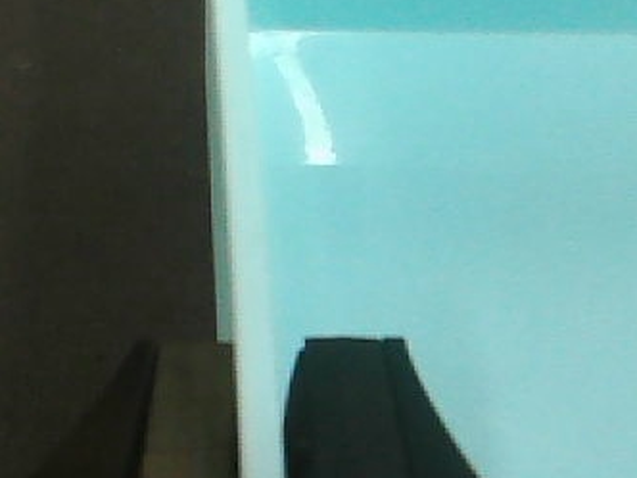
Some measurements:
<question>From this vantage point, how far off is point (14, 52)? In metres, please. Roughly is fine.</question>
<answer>0.48 metres</answer>
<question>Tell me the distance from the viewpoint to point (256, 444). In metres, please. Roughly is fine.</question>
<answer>0.09 metres</answer>
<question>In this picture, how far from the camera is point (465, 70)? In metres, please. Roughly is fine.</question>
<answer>0.24 metres</answer>
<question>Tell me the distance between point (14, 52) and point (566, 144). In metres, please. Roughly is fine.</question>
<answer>0.34 metres</answer>
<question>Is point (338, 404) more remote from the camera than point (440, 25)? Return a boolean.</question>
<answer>false</answer>
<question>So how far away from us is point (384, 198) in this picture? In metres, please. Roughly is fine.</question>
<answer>0.23 metres</answer>
